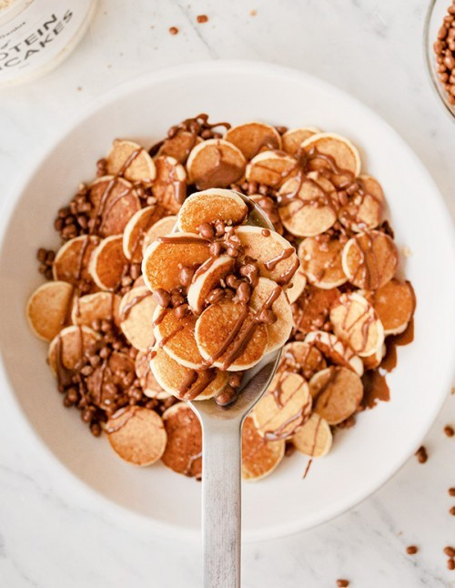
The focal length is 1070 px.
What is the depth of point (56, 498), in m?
0.48
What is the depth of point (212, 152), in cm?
46.5
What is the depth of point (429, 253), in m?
0.46
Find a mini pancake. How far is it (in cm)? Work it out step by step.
Pixel: (183, 441)
Endpoints: (178, 402), (187, 475)
Apparent size = √((187 - 178)² + (475 - 402)²) = 74 px
Physical size ≈ 3.2 cm
Depth = focal length · physical size / apparent size = 1070 · 3.2 / 74 = 46.3 cm
